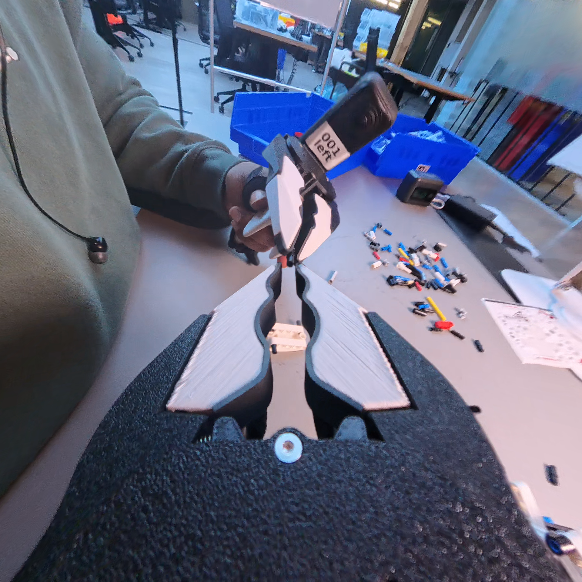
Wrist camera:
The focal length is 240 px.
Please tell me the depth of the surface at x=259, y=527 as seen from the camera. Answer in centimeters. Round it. 4 cm
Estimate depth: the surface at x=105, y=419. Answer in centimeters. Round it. 6 cm
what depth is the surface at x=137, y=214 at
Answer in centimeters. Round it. 33 cm
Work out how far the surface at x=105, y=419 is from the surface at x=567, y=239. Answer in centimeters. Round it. 403 cm
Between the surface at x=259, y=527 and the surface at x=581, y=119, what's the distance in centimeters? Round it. 547 cm
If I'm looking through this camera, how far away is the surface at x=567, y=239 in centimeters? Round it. 264 cm
